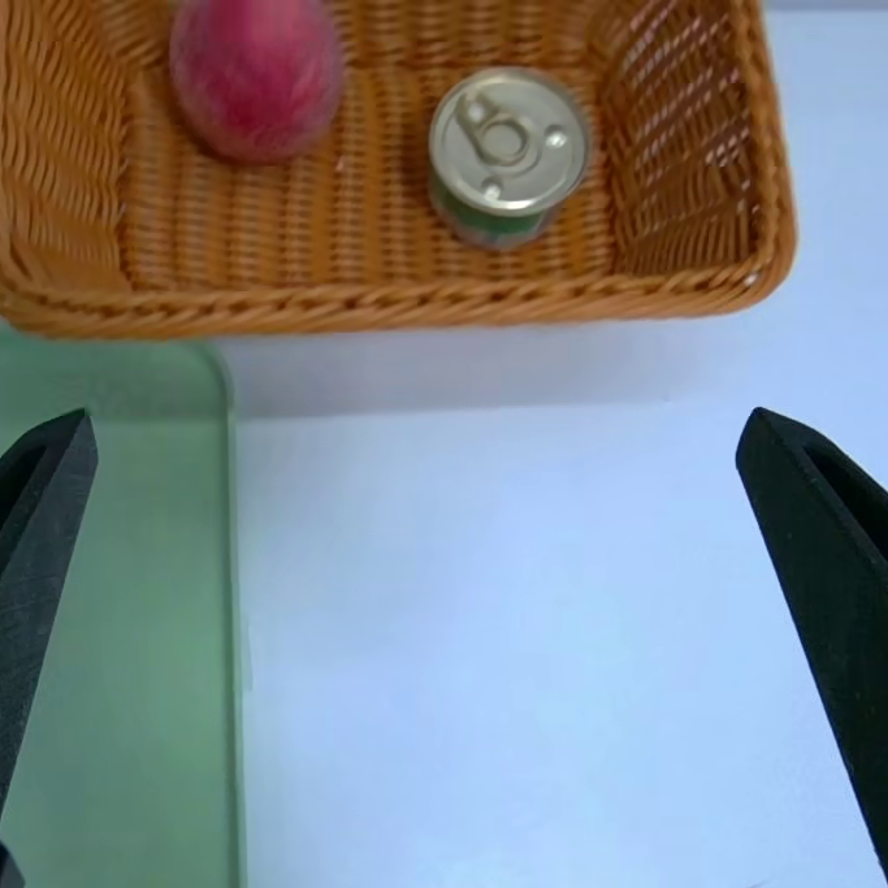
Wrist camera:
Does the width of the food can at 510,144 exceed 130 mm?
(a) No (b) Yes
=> (a)
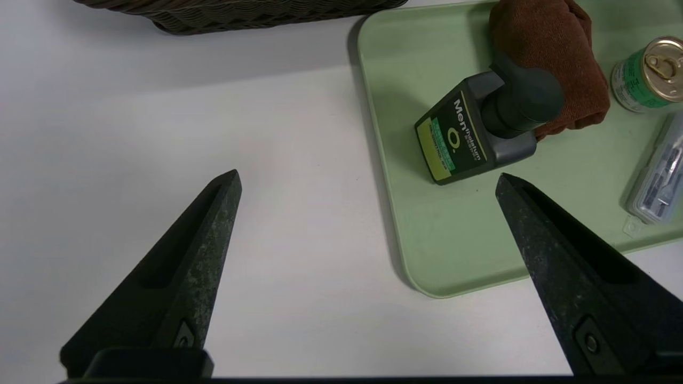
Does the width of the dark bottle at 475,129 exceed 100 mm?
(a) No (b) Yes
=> (a)
